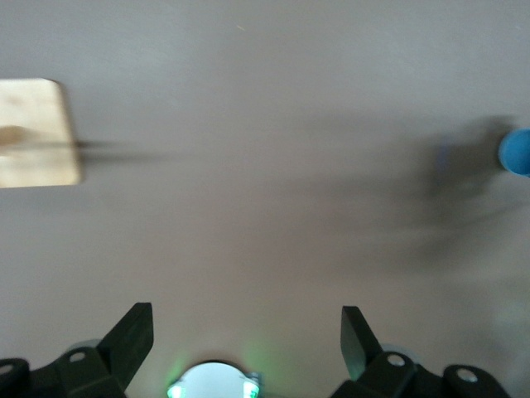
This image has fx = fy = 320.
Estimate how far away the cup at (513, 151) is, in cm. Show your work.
Real size ≈ 7.5 cm
Endpoints: (513, 130), (513, 173)
Size in pixels = 173 − 130 = 43 px
Depth = focal length × real size / size in pixels = 320 × 7.5 / 43 = 55.8 cm
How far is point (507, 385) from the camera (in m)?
0.779
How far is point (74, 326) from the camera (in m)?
0.624
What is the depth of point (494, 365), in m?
0.753
